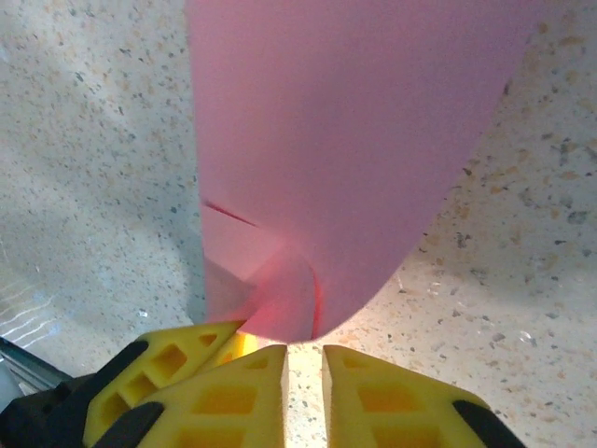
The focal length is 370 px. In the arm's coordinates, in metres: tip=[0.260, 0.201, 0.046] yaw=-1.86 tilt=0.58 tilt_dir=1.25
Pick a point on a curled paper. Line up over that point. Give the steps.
Curled paper: at (354, 141)
Going straight down, the gripper lands at: (367, 290)
Offset right in the image ≈ -0.006 m
Offset up in the image ≈ 0.048 m
Image right, in the arm's axes = (cos(yaw), sin(yaw)) = (cos(-1.86), sin(-1.86)) = (-0.285, -0.958)
Image up, in the arm's axes = (-sin(yaw), cos(yaw)) = (0.958, -0.285)
Move = offset right × image right + offset up × image up = -0.006 × (-0.285, -0.958) + 0.048 × (0.958, -0.285) = (0.048, -0.008) m
Goal = tip + move = (0.260, 0.201) + (0.048, -0.008) = (0.308, 0.193) m
Length of the move = √(0.048² + (-0.008)²) = 0.049 m
Lined up to begin with (within 0.02 m)? 0.049 ≥ 0.02, so no
